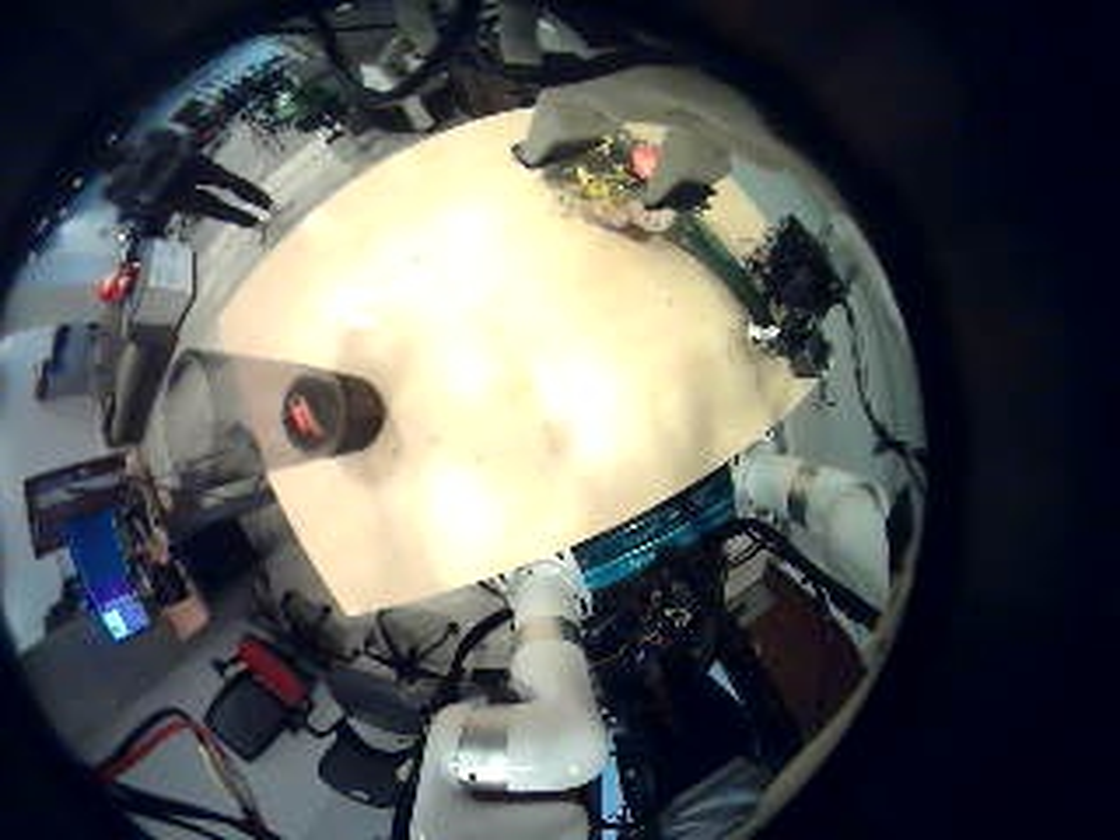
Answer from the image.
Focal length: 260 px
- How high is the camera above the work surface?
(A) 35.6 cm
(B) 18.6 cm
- A
